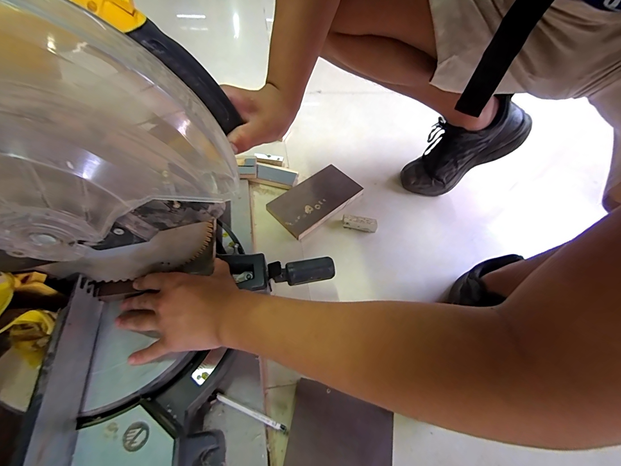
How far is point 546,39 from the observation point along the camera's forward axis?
0.344 m

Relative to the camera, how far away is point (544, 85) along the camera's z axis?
1.281 ft

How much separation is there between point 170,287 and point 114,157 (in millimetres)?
163

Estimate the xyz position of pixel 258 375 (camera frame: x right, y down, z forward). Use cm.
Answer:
(-7.7, 21.2, 41.3)

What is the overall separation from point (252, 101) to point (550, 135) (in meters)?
0.955

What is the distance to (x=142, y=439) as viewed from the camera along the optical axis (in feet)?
0.962

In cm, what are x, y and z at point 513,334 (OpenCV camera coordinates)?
(10.9, 5.4, 14.8)

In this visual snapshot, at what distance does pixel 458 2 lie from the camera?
34.9 centimetres

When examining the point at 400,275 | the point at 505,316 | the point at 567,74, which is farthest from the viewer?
the point at 400,275

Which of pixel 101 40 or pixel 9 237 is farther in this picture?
pixel 9 237

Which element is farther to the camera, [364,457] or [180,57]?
[364,457]

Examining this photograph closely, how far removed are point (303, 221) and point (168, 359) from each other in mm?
332

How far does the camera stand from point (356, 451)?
36.5 cm

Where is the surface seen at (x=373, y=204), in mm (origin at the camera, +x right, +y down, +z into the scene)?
(145, -66, 635)

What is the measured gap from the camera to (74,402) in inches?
11.71

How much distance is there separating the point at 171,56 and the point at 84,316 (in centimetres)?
30.2

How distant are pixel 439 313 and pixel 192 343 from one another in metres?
0.252

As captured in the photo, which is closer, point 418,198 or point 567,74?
point 567,74

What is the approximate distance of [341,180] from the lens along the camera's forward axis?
64.5 centimetres

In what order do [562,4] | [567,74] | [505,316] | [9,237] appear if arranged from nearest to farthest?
[505,316]
[9,237]
[562,4]
[567,74]

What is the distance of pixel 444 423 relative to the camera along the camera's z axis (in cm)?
16.9

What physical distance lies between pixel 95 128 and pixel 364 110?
2.640ft

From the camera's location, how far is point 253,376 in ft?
1.349
